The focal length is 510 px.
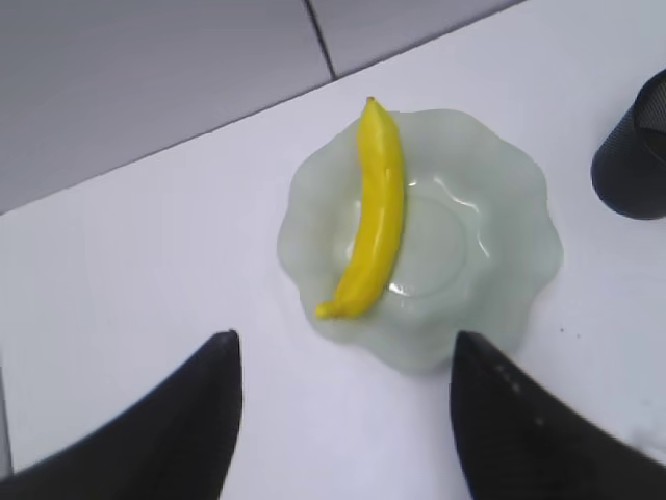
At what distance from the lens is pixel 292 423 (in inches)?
17.35

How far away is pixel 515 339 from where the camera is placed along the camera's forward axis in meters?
0.415

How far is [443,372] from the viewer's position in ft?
1.415

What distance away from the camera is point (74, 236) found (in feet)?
1.711

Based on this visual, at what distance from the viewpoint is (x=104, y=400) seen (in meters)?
0.473

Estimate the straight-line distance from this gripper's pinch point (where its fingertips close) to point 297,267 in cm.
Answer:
30.5

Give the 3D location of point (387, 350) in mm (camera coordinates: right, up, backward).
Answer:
(45, -100, -426)

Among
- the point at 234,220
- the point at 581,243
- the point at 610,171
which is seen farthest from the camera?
the point at 234,220

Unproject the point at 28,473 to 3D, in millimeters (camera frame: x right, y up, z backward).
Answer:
(-38, -31, -65)

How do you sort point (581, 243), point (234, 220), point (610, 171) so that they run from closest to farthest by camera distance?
point (610, 171) → point (581, 243) → point (234, 220)

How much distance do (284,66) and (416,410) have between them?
12.79 inches

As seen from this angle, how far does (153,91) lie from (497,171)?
0.988 feet

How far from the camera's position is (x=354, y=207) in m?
0.467

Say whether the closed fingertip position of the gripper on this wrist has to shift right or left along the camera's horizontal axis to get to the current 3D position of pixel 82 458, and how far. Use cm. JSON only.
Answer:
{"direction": "left", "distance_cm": 3.7}

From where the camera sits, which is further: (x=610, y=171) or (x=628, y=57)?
(x=628, y=57)

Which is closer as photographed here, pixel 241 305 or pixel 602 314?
pixel 602 314

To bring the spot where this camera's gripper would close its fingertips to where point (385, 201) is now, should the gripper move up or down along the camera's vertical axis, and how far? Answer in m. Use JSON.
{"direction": "up", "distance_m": 0.060}

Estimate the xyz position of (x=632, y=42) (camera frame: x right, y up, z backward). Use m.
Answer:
(0.276, 0.174, -0.476)

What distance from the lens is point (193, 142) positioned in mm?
526

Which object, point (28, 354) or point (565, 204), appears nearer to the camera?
point (565, 204)

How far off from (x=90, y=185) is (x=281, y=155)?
8.04 inches

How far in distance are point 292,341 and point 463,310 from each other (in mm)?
151

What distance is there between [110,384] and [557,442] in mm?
479

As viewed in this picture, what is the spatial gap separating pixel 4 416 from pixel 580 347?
51.5 centimetres

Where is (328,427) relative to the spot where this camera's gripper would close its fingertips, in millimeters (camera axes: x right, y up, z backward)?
(-7, -131, -315)

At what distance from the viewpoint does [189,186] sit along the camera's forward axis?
1.686ft

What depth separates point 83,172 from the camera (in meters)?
0.524
